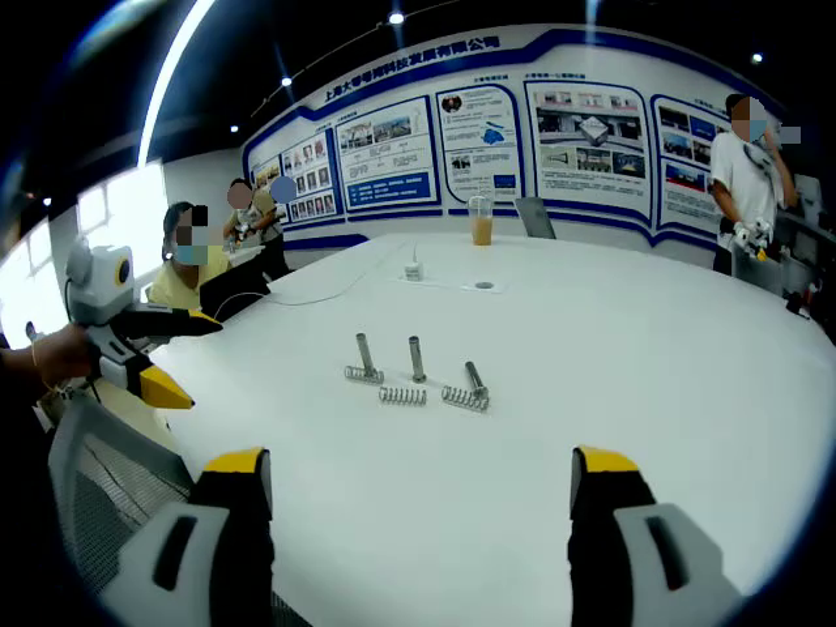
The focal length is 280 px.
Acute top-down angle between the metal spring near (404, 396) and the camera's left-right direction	11 degrees
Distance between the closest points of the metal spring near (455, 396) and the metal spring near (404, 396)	1.7 cm
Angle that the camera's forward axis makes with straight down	64 degrees
